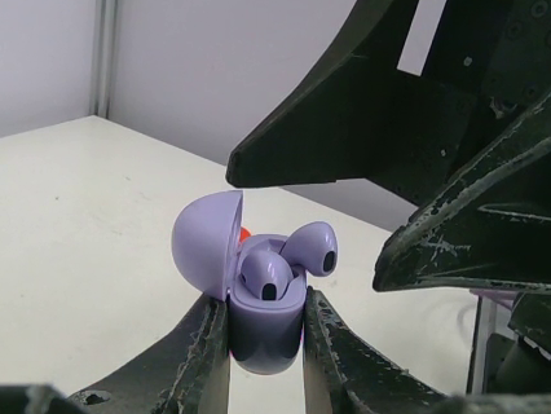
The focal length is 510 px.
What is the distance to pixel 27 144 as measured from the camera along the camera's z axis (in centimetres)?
74.5

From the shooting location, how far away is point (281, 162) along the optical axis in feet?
0.65

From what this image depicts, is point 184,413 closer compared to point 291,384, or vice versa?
point 184,413

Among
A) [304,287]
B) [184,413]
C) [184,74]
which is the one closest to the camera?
[184,413]

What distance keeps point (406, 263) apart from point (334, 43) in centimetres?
10.7

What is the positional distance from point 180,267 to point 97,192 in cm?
57.3

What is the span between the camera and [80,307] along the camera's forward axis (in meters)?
0.46

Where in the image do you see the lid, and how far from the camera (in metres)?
(205, 243), 0.128 metres

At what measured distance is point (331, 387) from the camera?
78 millimetres

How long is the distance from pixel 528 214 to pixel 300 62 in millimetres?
671

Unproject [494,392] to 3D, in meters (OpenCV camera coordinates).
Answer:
(0.209, 0.176, 0.472)

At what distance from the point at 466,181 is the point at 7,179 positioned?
0.64 m

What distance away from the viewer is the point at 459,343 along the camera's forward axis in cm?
54.9

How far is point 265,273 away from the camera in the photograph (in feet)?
0.42

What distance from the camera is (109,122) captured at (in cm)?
90.7

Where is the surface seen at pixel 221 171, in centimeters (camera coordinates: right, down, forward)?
(-8.6, -5.6, 81.8)

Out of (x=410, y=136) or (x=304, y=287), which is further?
(x=410, y=136)

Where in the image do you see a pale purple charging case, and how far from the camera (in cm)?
(267, 338), 12.8 cm

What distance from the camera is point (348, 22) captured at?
0.21m
